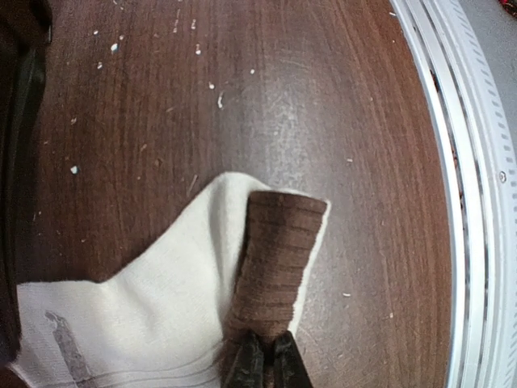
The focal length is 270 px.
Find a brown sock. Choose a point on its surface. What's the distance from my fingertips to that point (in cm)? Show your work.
Where the fingertips would meet: at (268, 343), depth ≈ 9.3 cm
Brown sock: at (283, 221), depth ≈ 9.1 cm
Ahead = object depth - fingertip depth = 9.1 - 9.3 = -0.2 cm
Right of the fingertips ≈ 0.5 cm
Down from the fingertips ≈ -4.6 cm
Distance = sqrt(ahead^2 + right^2 + down^2) = sqrt((-0.2)^2 + 0.5^2 + (-4.6)^2) = 4.6 cm
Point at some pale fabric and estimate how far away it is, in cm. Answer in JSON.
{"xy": [142, 329], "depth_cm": 8.6}
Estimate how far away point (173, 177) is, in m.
0.104
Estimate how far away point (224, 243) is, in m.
0.100
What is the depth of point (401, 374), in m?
0.125
